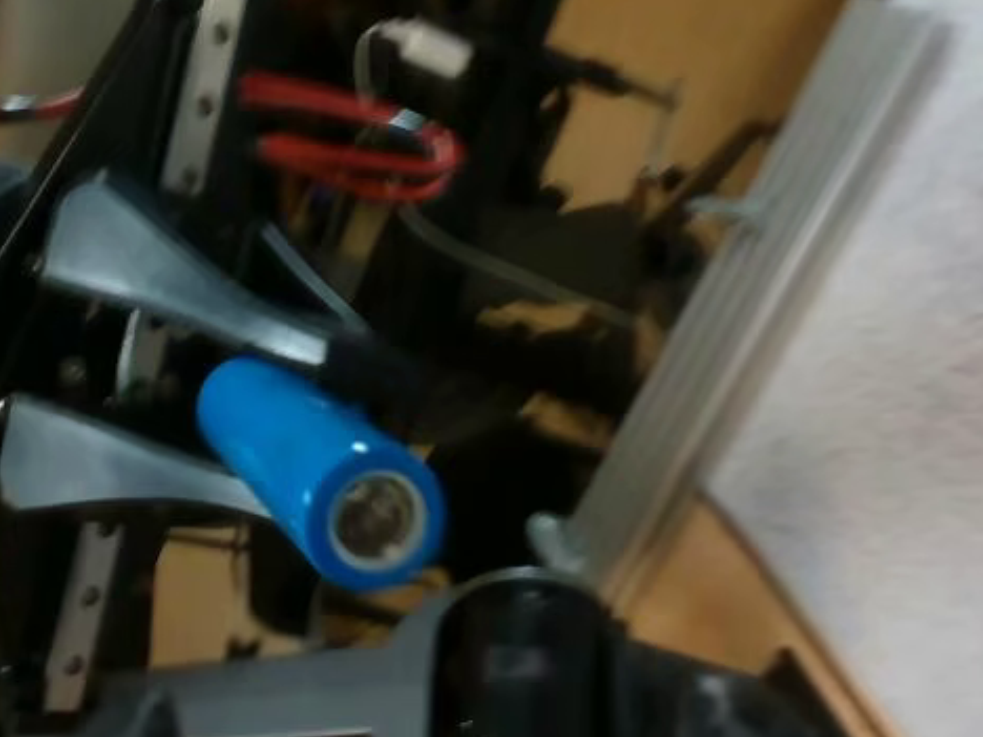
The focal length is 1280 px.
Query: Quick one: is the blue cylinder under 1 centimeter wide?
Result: nope
